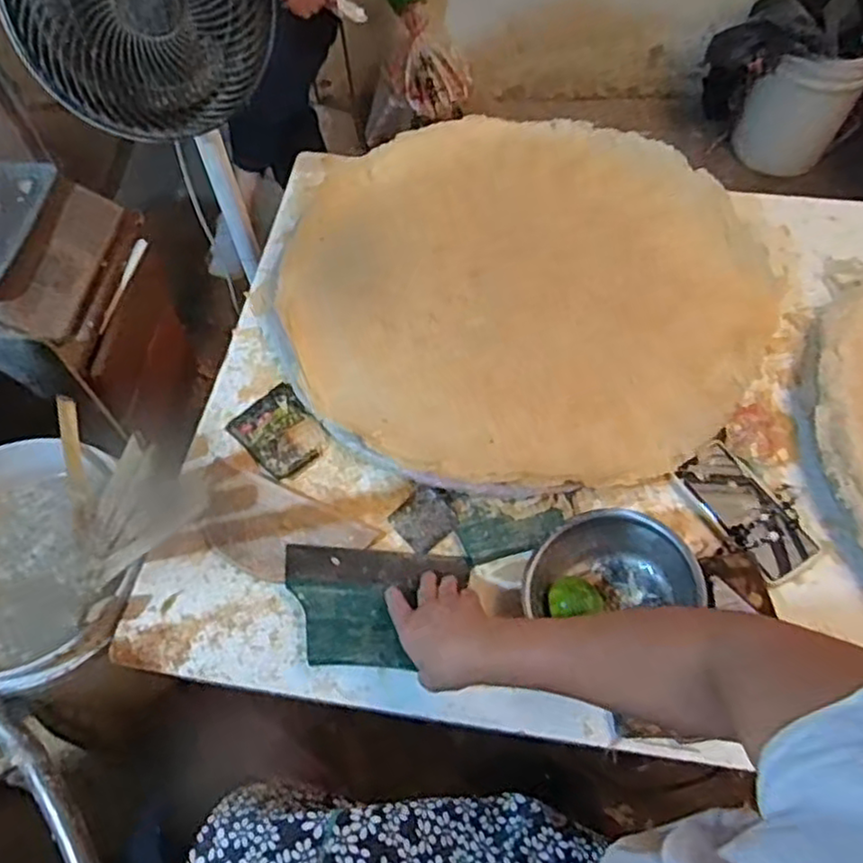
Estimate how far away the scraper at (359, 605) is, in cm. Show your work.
Opposite edges: (285, 567), (468, 581)
Actual span: about 19.0 cm
Apparent span = sqrt((468 - 285)^2 + (581 - 567)^2) = 184 px
Focal length: about 690 px
Distance = focal length * actual span / apparent span = 690 * 19.0 / 184 = 71.2 cm
